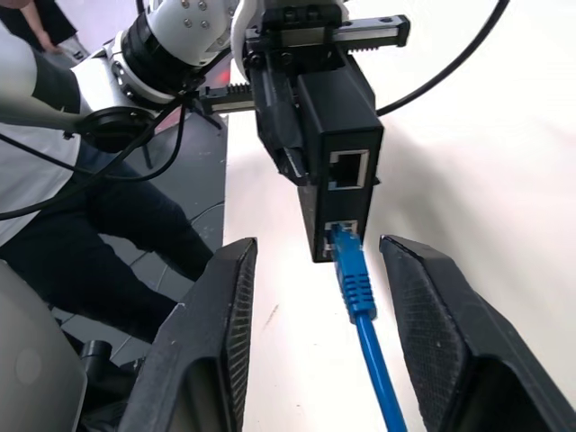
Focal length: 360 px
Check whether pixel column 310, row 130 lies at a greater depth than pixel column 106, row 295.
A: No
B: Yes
A
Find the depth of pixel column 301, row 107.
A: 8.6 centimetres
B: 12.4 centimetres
B
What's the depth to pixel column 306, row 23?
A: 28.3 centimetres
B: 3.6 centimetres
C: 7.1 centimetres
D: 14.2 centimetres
D
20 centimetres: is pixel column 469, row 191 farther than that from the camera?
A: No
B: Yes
B
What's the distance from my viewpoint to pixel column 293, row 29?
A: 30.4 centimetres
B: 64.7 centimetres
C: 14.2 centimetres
C
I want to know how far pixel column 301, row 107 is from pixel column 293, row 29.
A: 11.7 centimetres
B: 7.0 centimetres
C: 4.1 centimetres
C
